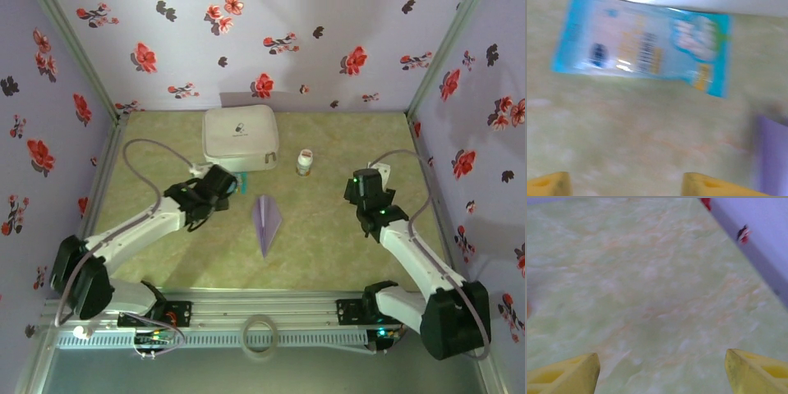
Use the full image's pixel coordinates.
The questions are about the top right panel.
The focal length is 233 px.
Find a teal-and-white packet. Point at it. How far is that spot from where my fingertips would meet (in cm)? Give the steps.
Where the fingertips would meet: at (626, 169), depth ~ 9.5 cm
Teal-and-white packet: at (641, 53), depth ~ 23.1 cm
Ahead = object depth - fingertip depth = 23.1 - 9.5 = 13.6 cm
Right of the fingertips ~ 1.7 cm
Down from the fingertips ~ -7.3 cm
Straight-line distance = sqrt(ahead**2 + right**2 + down**2) = sqrt(13.6**2 + 1.7**2 + (-7.3)**2) = 15.5 cm
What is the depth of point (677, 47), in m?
0.230
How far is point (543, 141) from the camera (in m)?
0.229
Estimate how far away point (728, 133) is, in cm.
23.7
